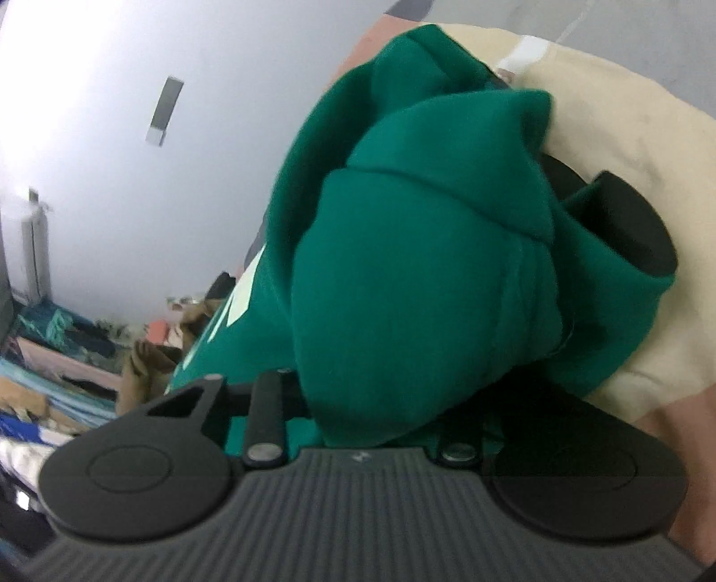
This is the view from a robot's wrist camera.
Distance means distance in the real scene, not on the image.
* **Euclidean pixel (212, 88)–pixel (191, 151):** 33 cm.
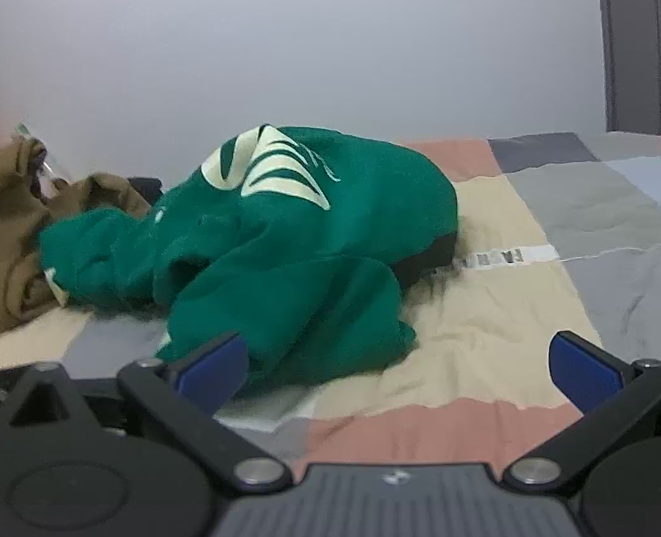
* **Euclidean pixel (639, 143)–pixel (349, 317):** 64 cm.
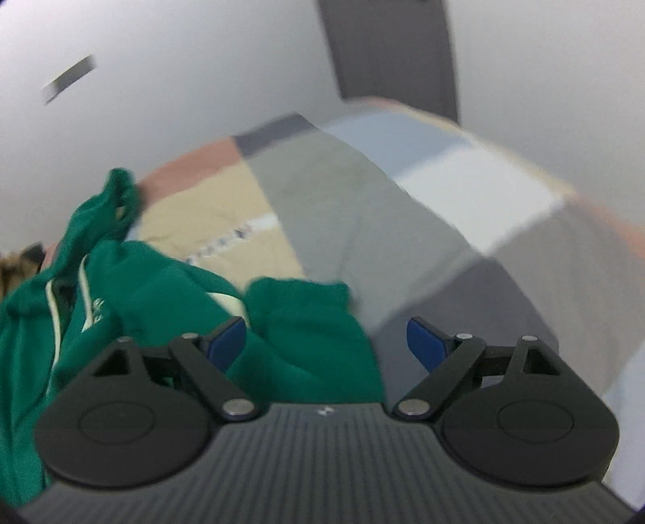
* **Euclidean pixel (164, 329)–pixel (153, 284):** 5 cm.
